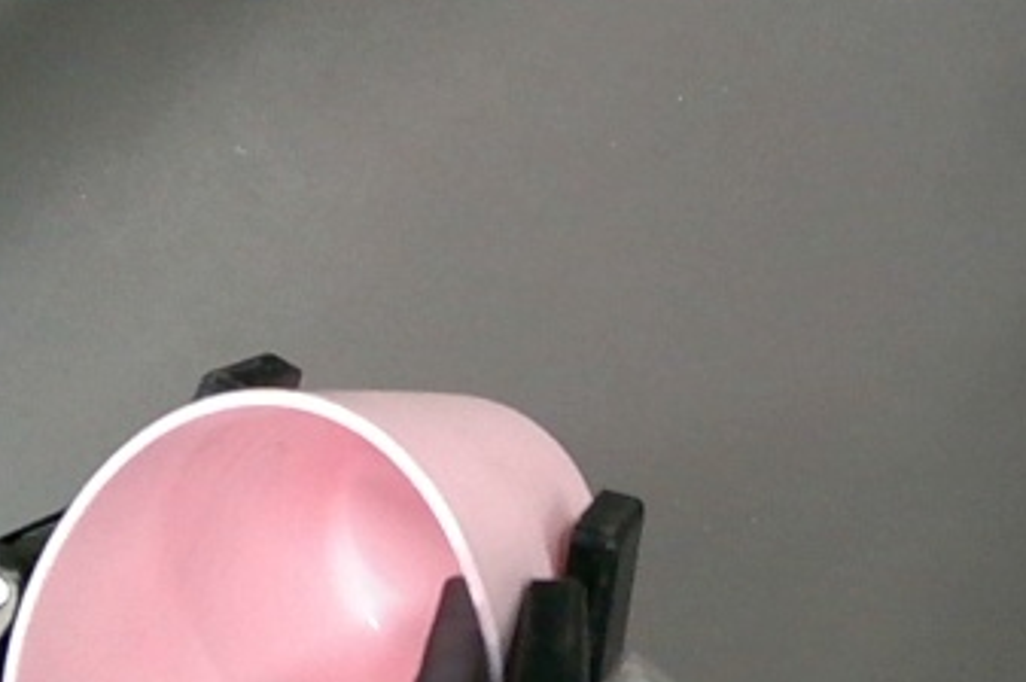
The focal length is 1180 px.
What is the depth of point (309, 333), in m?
0.673
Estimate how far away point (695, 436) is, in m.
0.649
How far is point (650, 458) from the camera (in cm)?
65.6
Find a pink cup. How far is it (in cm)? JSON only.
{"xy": [242, 580], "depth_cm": 21.1}
